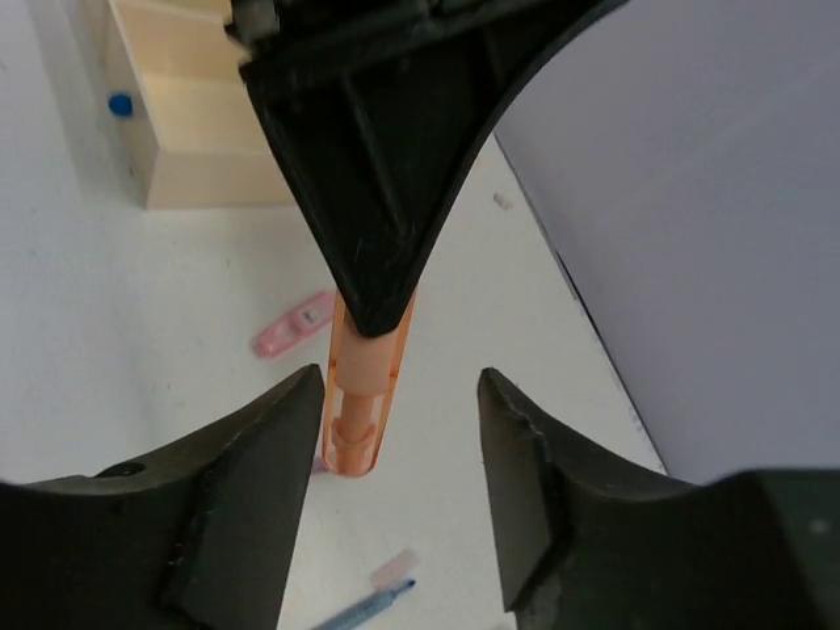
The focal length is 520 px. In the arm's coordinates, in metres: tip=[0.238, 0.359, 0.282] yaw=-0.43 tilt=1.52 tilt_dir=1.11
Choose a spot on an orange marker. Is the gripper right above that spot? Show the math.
Orange marker: pixel (362, 373)
Spot straight below the gripper: (333, 433)
Gap right in the picture ≈ 0.000 m
Gap up in the picture ≈ 0.014 m
Picture right, in the arm's axes = (cos(yaw), sin(yaw)) = (cos(-0.43), sin(-0.43)) = (0.909, -0.417)
Picture up, in the arm's axes = (-sin(yaw), cos(yaw)) = (0.417, 0.909)
Move = gap right * picture right + gap up * picture up = 0.000 * (0.909, -0.417) + 0.014 * (0.417, 0.909) = (0.006, 0.013) m
New position = tip + move = (0.238, 0.359) + (0.006, 0.013) = (0.244, 0.372) m
Length of the move = sqrt(0.006^2 + 0.013^2) = 0.014 m
Lined up (within 0.02 m)? 0.014 < 0.02, so yes
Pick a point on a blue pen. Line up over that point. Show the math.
Blue pen: pixel (369, 609)
Spot straight below the gripper: (333, 433)
Gap right in the picture ≈ 0.121 m
Gap up in the picture ≈ -0.030 m
Picture right, in the arm's axes = (cos(yaw), sin(yaw)) = (cos(-0.43), sin(-0.43)) = (0.909, -0.417)
Picture up, in the arm's axes = (-sin(yaw), cos(yaw)) = (0.417, 0.909)
Move = gap right * picture right + gap up * picture up = 0.121 * (0.909, -0.417) + (-0.030) * (0.417, 0.909) = (0.097, -0.078) m
New position = tip + move = (0.238, 0.359) + (0.097, -0.078) = (0.335, 0.281) m
Length of the move = sqrt(0.097^2 + (-0.078)^2) = 0.124 m
Lined up already (within 0.02 m)? 0.124 >= 0.02, so no
